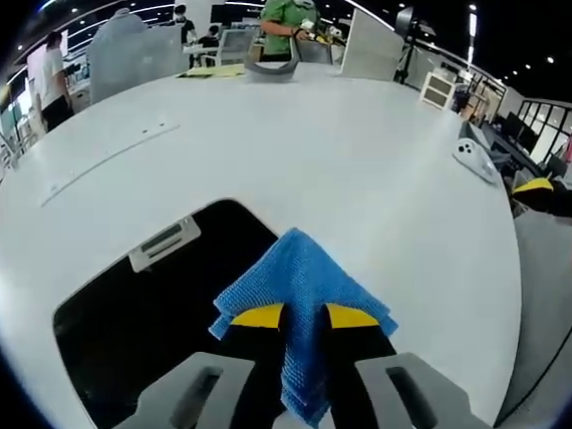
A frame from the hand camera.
Q1. Could you check if the spot at column 125, row 273 is closer to the camera than 200 mm?
A1. Yes

Q2. Along the viewing direction, how far away is the spot at column 393, row 42?
A2. 849 mm

Q3. Distance of the spot at column 474, row 275 from the lens?
A3. 160 mm

Q4. Is the spot at column 432, row 170 or is the spot at column 153, row 94 the farther one from the camera?
A4. The spot at column 153, row 94

